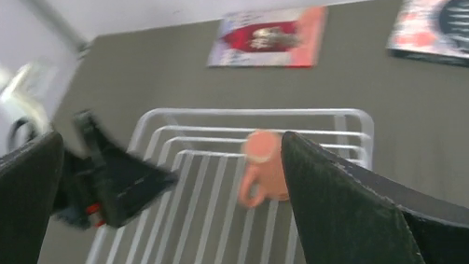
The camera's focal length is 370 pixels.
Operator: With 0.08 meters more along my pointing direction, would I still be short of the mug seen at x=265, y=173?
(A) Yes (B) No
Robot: A
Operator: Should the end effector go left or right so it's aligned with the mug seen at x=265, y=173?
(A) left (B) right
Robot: B
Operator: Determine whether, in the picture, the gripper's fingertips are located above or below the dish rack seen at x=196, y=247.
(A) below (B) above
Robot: B
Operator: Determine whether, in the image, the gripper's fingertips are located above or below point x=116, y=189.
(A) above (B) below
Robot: A
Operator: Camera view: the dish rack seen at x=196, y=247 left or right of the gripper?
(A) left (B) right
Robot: B
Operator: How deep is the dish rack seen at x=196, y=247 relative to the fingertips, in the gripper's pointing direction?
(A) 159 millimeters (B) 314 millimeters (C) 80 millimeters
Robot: C
